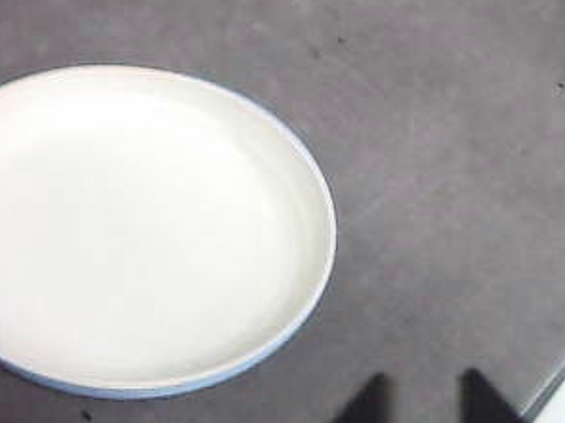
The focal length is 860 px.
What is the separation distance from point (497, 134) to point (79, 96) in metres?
0.265

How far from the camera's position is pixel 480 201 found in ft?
1.767

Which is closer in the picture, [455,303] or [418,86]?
[455,303]

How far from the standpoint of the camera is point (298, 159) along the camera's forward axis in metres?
0.516

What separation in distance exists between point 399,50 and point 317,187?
0.152 m

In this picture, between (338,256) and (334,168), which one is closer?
(338,256)

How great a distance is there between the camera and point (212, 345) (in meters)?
0.452

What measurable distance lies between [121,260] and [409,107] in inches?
8.51

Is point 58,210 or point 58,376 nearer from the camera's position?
point 58,376

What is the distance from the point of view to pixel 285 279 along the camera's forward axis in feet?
1.573

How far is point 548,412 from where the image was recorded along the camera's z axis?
463 mm

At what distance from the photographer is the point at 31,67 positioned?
0.540m

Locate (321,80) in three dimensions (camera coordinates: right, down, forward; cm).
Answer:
(2.5, -8.6, 57.3)

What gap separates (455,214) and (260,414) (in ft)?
0.581

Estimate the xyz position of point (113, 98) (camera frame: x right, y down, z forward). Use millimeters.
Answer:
(-96, -66, 526)

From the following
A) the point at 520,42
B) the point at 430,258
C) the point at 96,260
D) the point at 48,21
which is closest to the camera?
the point at 96,260

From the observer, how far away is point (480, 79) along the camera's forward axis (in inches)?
23.77

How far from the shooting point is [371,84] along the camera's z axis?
579 mm

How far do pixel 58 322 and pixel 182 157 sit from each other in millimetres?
118

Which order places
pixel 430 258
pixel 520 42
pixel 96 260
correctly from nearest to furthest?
1. pixel 96 260
2. pixel 430 258
3. pixel 520 42

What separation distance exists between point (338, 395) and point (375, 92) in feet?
0.713

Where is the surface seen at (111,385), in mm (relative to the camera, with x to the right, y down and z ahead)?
(-77, 80, 422)

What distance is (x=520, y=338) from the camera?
19.15 inches
